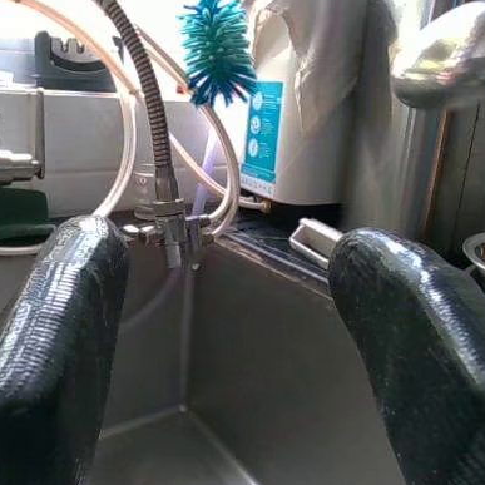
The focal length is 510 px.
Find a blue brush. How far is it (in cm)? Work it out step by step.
Position in the image: (218, 62)
Edges: (182, 15), (240, 6)
Span in pixels = √((240 - 182)² + (15 - 6)²) = 59 px
True span ≈ 4.9 cm
Distance from the camera = focal length · true span / span in pixels = 510 · 4.9 / 59 = 42.4 cm
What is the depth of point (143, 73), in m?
0.377
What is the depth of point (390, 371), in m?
0.080
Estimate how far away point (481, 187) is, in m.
0.450
